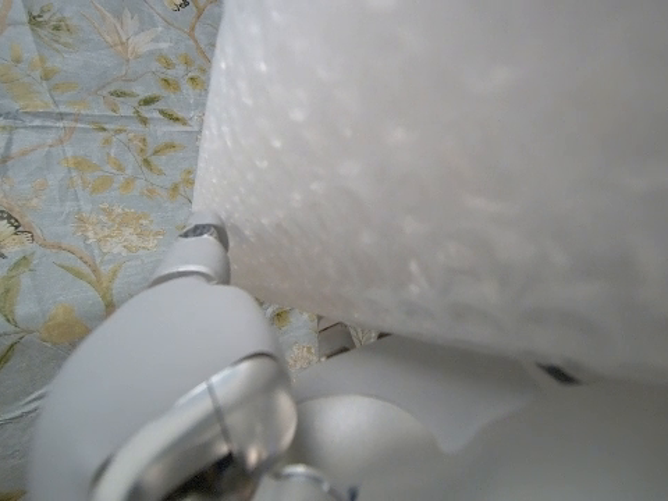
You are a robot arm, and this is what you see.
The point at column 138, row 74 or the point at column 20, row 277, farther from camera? The point at column 138, row 74
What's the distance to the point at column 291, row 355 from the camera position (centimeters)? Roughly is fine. 53cm
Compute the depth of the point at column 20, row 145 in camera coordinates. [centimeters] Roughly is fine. 41cm
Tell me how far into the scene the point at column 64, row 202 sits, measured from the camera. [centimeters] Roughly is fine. 41cm
